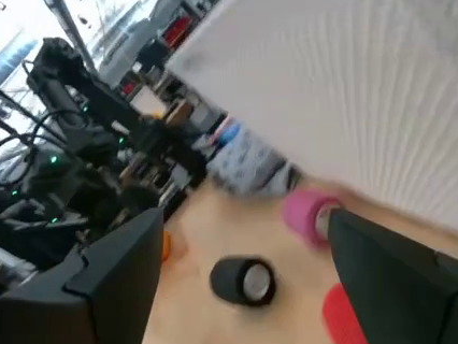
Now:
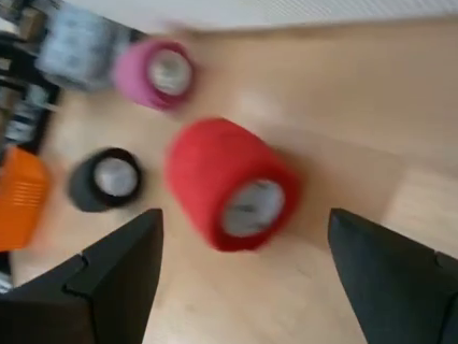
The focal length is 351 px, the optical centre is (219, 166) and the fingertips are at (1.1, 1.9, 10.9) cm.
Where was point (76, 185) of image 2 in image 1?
[224, 278]
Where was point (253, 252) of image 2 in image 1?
out of view
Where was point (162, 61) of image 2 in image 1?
[322, 211]
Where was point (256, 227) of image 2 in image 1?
out of view
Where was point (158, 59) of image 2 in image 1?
[322, 209]
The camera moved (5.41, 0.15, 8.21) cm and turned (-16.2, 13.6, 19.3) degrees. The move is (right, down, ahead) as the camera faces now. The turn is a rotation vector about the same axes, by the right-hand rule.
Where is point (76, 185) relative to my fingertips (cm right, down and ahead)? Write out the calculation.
In image 1: (224, 278)
Lens distortion: small
With the camera's turn undone = (224, 278) rotated by (16.2, -13.6, -19.3) degrees = (162, 184)
Parallax in x = 162 - 76 = 86 px
Pixels from centre = 162 - 219 = -57 px
Depth = (focal length * move right - pixels from centre * move ahead) / parallax = (351 * 5.41 - (-57) * 8.21) / 86 = (1898.91 - (-467.97)) / 86 = 2366.88 / 86 = 27.5 cm
Right of the camera = (x - centre x) * depth / focal length = (76 - 219) * 27.5 / 351 = -11.2 cm
Down from the camera = (y - centre y) * depth / focal length = (185 - 166) * 27.5 / 351 = 1.5 cm
Offset = (right, down, depth) - fingertips = (-11.2, 1.5, 27.5) - (1.1, 1.9, 10.9) = (-12.3, -0.4, 16.6) cm
Between the fingers? no
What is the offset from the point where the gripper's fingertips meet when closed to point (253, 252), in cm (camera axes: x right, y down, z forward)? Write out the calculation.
In image 1: out of view, so can't triangulate
Depth: about 17.8 cm
Right of the camera = (x - centre x) * depth / focal length = (253 - 219) * 17.8 / 351 = 1.7 cm
Down from the camera = (y - centre y) * depth / focal length = (252 - 166) * 17.8 / 351 = 4.4 cm
Offset = (right, down, depth) - fingertips = (1.7, 4.4, 17.8) - (1.1, 1.9, 10.9) = (0.6, 2.5, 6.9) cm
Between the fingers? no
